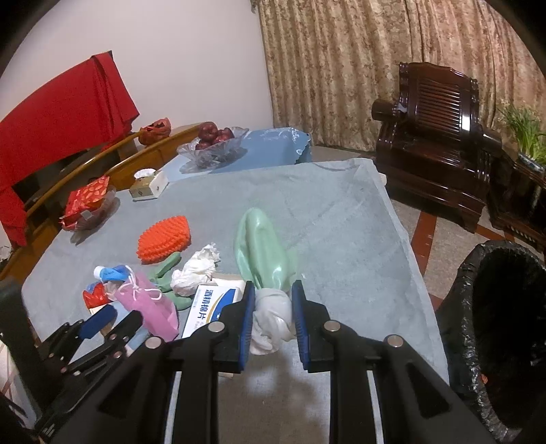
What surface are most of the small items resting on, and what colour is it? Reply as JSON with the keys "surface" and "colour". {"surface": "table", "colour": "grey"}
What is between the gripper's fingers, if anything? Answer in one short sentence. A limp, soft-looking item that is green at the top and white at the bottom is between the fingers.
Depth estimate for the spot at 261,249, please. About 5.5 in.
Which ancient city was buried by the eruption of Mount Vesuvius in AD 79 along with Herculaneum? Pompeii
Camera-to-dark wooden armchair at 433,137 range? Close to 44.9 in.
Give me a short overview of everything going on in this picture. A black two-fingered gripper reaches over a table in a room with a patterned curtain and a dark wooden armchair. A cluster of colourful items, including a reddish-orange textured piece and something pink, lies on the left side of the table, with clear bowls further back. A red cloth hangs at the far left, and a rounded black object stands at the right edge.
